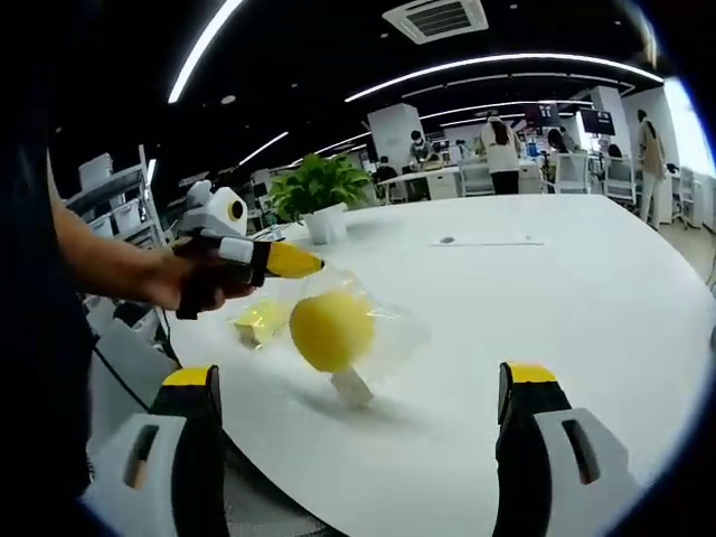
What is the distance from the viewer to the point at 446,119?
204.53 inches

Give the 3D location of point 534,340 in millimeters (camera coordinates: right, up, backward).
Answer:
(212, -93, -217)

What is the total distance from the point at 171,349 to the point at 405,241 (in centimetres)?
69.5

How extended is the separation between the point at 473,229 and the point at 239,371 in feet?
2.114

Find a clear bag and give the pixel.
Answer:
[375, 330]

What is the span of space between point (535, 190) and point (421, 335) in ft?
9.930

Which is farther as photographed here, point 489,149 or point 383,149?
point 383,149

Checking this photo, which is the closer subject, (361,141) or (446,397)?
(446,397)

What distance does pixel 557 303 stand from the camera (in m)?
0.249

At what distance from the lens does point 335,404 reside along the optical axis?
0.229 meters

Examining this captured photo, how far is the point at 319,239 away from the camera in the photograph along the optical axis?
0.867 m

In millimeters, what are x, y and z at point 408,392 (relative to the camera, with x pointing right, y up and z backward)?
(53, -137, -221)

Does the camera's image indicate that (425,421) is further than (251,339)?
No

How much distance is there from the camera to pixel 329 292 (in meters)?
0.202

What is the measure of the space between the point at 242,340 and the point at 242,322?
1.87 inches

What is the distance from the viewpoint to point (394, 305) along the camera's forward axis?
0.383 meters

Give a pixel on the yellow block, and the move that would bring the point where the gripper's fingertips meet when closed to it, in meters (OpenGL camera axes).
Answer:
(331, 330), offset (-0.034, 0.000, -0.062)

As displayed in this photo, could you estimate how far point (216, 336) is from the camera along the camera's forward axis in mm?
428

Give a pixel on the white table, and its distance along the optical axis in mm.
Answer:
(559, 302), 248 mm

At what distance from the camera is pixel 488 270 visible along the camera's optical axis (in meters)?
0.396
